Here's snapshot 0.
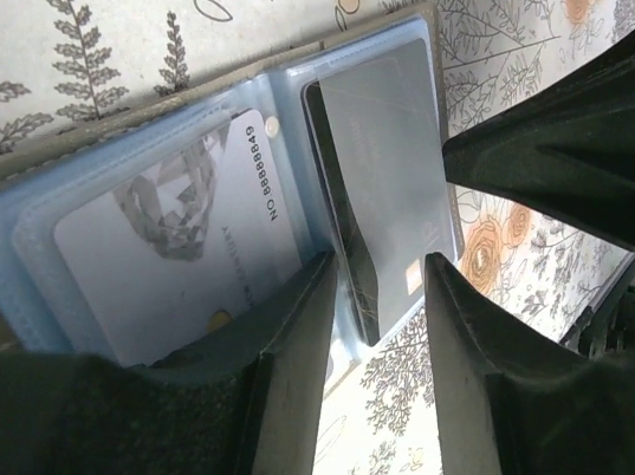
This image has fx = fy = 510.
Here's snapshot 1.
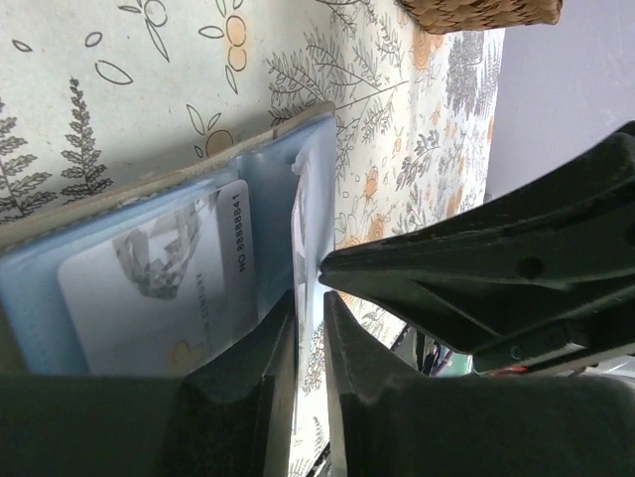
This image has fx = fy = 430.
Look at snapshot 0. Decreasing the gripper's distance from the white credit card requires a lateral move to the left.
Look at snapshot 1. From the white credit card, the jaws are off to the right as seen in the photo.
